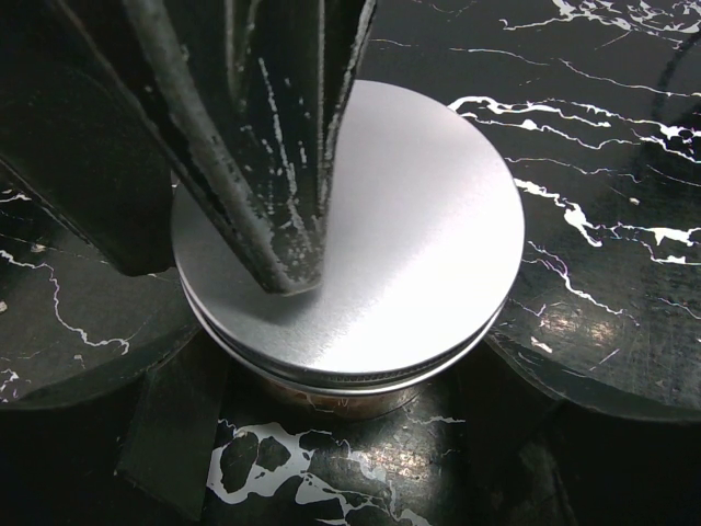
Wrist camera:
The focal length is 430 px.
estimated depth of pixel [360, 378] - 3.3 inches
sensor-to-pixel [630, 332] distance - 6.2 inches
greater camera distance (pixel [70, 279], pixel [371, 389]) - Pixel [70, 279]
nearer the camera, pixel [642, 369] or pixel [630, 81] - Pixel [642, 369]
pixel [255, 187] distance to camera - 2.4 inches
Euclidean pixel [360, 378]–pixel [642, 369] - 4.8 inches
